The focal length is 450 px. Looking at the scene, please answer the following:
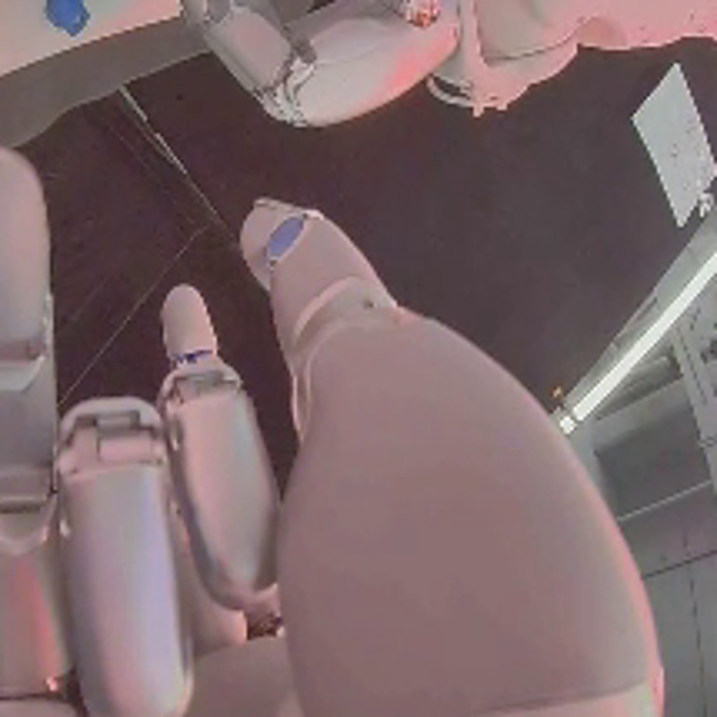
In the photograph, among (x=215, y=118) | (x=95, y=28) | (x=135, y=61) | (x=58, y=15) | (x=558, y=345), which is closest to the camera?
(x=58, y=15)

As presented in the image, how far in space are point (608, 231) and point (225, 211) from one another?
0.952m

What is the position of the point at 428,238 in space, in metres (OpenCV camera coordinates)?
(0.163, -0.222, 1.024)

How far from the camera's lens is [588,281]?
1.094m

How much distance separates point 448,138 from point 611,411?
8.541 feet

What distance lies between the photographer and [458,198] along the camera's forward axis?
0.995m

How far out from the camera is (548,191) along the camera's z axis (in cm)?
100.9

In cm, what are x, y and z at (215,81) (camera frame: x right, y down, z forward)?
(-29.6, -47.1, 85.0)

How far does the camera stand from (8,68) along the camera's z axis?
7.79 inches

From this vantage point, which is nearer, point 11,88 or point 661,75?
point 11,88

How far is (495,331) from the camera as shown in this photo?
3.689ft

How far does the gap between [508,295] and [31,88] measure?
1.044m

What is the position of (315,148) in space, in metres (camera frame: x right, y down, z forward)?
(-0.090, -0.365, 0.931)

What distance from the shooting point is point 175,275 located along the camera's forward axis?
87.2 cm

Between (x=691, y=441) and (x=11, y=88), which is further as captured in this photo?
(x=691, y=441)

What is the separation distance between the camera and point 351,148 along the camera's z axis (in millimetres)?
939

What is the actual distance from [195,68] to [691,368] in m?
2.935

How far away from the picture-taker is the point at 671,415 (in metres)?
2.557

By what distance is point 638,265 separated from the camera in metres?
1.093

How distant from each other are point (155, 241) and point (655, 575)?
290.0cm

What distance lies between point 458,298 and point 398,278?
15.7 centimetres

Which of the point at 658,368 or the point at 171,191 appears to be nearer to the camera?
the point at 171,191

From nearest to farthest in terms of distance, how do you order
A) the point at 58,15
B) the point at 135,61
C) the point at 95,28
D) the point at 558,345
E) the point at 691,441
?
the point at 58,15 → the point at 95,28 → the point at 135,61 → the point at 558,345 → the point at 691,441
